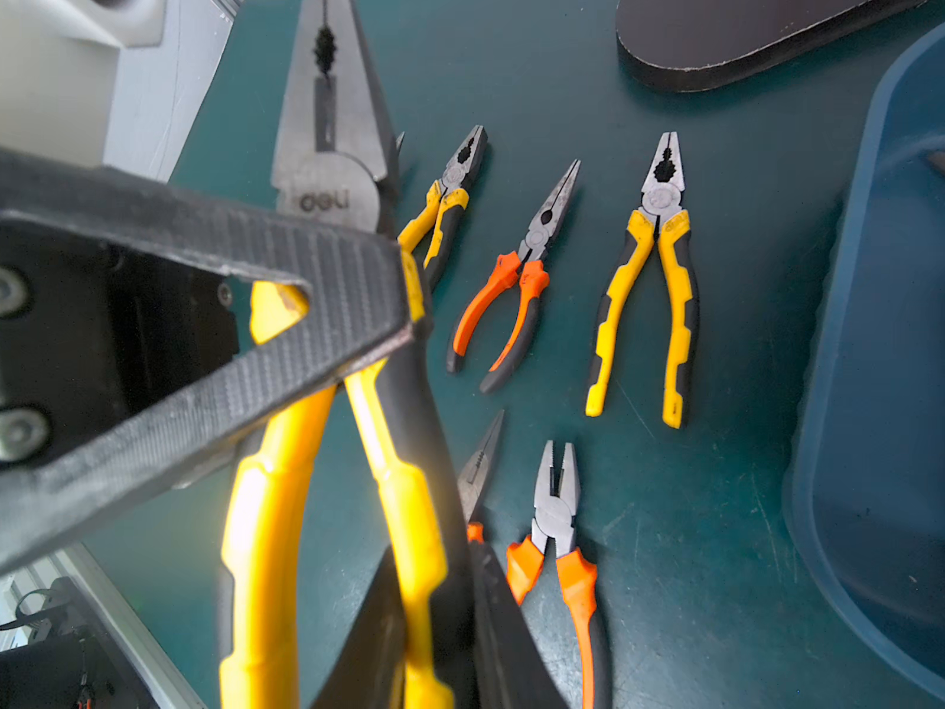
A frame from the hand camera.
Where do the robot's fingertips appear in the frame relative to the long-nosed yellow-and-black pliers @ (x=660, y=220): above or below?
below

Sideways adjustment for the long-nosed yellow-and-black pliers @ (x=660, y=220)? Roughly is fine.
right by 5 inches

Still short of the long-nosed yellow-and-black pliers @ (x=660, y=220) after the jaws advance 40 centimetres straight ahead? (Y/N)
N

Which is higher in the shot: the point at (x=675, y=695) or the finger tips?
the finger tips

